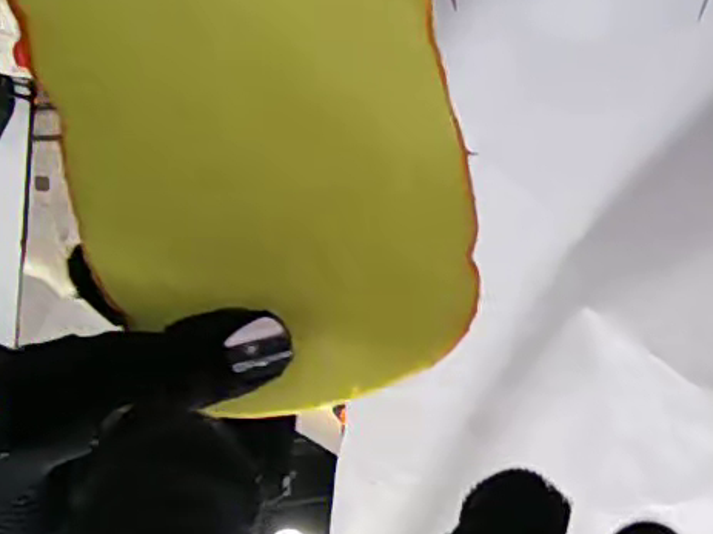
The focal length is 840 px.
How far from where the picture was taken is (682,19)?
0.830m

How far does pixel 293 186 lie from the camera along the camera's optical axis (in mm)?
233

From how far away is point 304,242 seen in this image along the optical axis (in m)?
0.234

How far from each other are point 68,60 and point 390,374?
0.378 feet

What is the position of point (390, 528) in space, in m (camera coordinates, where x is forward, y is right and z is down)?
(1.113, 0.048, 0.343)

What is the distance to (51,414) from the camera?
0.692ft

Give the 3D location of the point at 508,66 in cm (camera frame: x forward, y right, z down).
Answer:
(97.1, 17.9, -23.3)

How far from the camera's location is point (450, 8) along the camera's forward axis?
1.000 m

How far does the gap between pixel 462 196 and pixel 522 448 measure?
75.4 centimetres

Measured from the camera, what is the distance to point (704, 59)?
32.04 inches

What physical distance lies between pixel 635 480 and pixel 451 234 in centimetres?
64.3

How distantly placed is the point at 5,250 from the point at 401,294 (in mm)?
3839

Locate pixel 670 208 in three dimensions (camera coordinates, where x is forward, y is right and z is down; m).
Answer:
(0.811, 0.317, -0.060)

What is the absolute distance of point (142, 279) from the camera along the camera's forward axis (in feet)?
0.787

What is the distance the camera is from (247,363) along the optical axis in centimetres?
22.4

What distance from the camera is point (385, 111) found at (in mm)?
230

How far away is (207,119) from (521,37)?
2.579 ft

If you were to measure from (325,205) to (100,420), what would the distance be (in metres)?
0.075
